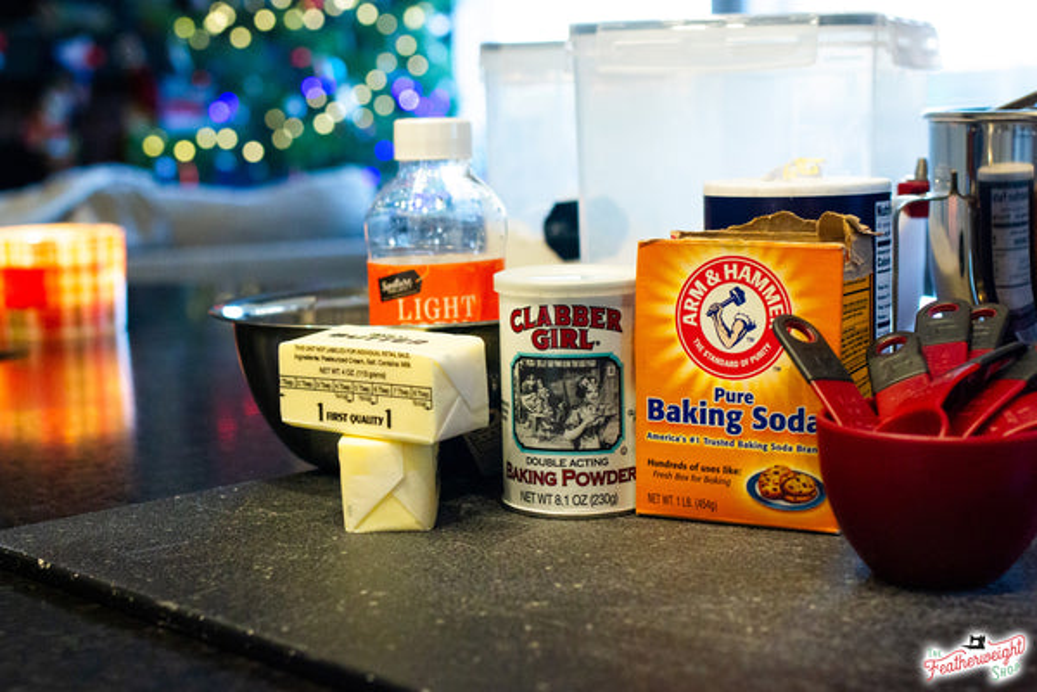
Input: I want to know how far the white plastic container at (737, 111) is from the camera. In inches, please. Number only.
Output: 38.8
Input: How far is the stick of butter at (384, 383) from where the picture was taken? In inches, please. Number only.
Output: 28.8
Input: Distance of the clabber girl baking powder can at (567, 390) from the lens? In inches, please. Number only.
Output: 29.4
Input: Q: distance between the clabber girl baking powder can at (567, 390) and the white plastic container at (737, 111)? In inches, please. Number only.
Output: 11.6
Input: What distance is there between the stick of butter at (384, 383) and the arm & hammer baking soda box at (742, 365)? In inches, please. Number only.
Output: 5.6
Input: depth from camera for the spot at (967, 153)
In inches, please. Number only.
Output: 32.6
